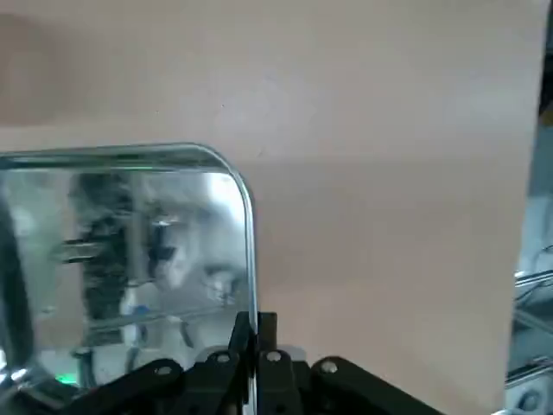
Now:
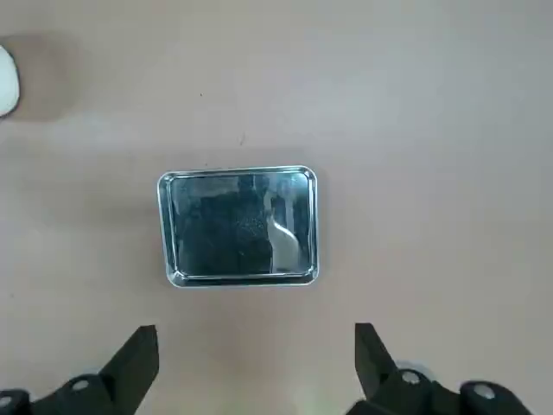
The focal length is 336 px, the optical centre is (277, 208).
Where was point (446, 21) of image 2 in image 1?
[419, 57]
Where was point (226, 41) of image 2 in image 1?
[250, 52]
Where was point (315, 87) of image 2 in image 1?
[327, 103]
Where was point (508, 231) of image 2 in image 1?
[454, 218]
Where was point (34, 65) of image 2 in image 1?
[18, 54]
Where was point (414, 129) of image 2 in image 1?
[397, 141]
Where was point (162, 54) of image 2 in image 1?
[184, 58]
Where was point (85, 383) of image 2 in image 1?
on the gripper
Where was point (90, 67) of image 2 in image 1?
[97, 64]
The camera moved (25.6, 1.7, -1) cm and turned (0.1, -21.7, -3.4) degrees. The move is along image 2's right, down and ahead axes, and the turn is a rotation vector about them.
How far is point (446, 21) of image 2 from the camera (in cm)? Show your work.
In image 1: (419, 57)
Lens distortion: small
Without the rotation = (419, 57) rotated by (-0.1, 21.7, 3.4) degrees = (621, 28)
Shift in x = 621 - 446 = 175 px
Pixels from centre = 621 - 277 = 344 px
Depth = (focal length × move right - pixels from centre × move ahead) / shift = (336 × 25.6 - 344 × (-1)) / 175 = (8601.6 - (-344)) / 175 = 8945.6 / 175 = 51.1 cm
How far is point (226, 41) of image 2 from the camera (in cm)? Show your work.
In image 1: (250, 52)
Lens distortion: small
Without the rotation = (250, 52) rotated by (-0.1, 21.7, 3.4) degrees = (390, 48)
Shift in x = 390 - 226 = 164 px
Pixels from centre = 390 - 277 = 113 px
Depth = (focal length × move right - pixels from centre × move ahead) / shift = (336 × 25.6 - 113 × (-1)) / 164 = (8601.6 - (-113)) / 164 = 8714.6 / 164 = 53.1 cm
